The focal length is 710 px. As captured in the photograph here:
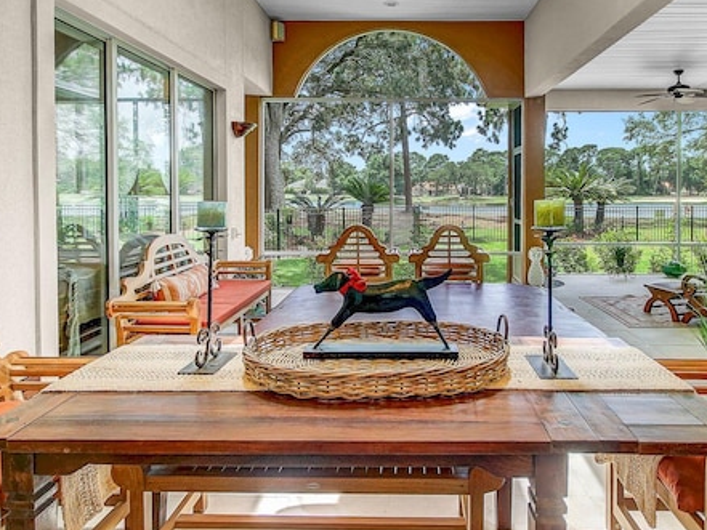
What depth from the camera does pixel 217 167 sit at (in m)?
5.97

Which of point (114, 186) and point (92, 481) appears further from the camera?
point (114, 186)

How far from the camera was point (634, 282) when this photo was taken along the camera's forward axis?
9.38m

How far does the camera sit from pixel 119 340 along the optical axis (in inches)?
125

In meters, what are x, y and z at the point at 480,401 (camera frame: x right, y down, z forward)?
(0.28, 0.30, 1.57)

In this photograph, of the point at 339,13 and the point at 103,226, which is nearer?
the point at 103,226

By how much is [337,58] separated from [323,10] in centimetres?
60

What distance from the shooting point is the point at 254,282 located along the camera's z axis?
515 cm

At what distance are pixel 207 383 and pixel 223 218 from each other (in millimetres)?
531

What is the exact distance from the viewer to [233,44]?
587 centimetres

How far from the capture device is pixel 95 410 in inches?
59.4

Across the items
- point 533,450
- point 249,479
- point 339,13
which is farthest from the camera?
point 339,13

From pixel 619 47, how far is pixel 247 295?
15.9 ft

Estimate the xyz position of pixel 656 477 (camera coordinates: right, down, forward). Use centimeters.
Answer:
(75, 53, 176)

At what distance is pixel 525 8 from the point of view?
6818mm

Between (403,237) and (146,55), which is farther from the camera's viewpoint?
(403,237)

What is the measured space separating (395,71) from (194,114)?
2691 millimetres

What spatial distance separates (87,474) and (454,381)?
942 millimetres

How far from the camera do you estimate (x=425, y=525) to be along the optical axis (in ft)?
7.08

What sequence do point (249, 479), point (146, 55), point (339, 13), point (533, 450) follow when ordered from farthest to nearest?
point (339, 13), point (146, 55), point (249, 479), point (533, 450)

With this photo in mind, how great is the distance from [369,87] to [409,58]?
0.51 metres

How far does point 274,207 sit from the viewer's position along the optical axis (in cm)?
750

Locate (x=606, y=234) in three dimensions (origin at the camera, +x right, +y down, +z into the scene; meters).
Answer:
(3.31, -0.40, 9.31)
